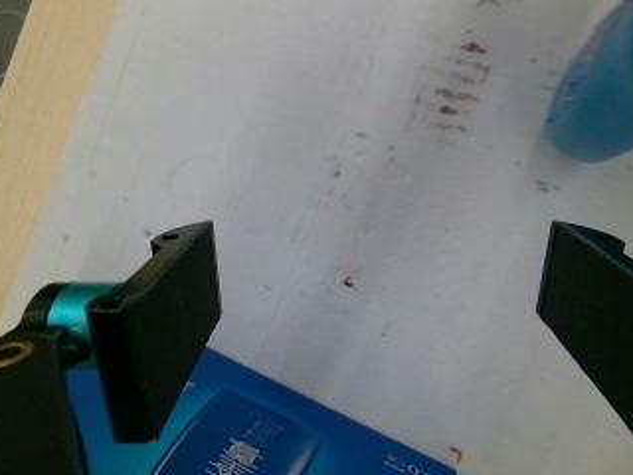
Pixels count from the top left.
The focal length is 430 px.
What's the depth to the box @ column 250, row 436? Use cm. 22.5
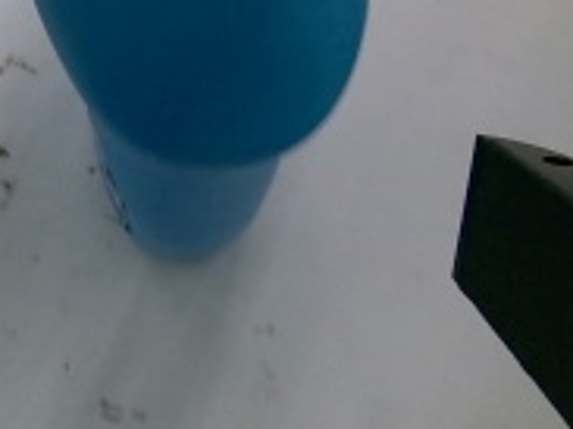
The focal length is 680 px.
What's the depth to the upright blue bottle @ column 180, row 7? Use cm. 8.4
